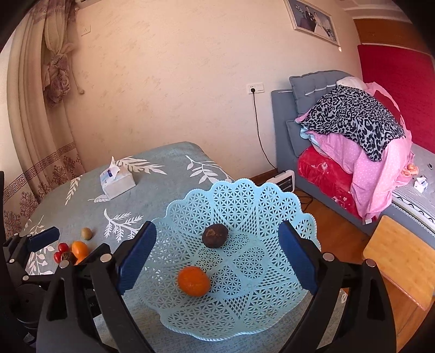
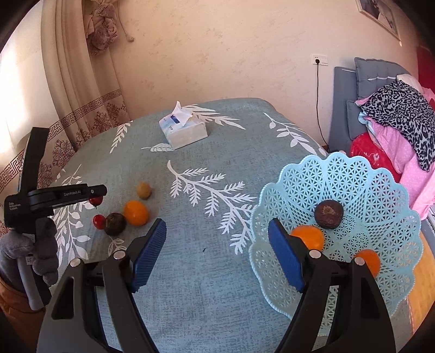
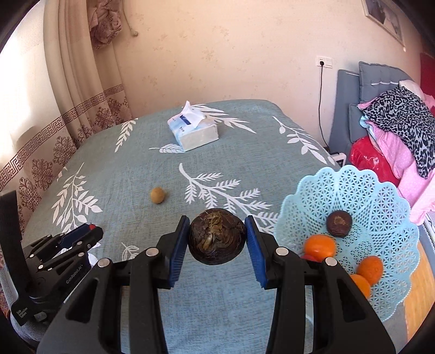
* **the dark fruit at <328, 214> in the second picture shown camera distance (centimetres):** 16.0
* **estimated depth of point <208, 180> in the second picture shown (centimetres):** 28.3
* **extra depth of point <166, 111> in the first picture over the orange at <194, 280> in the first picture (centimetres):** 96.1
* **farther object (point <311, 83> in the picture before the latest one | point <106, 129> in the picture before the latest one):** point <311, 83> in the picture before the latest one
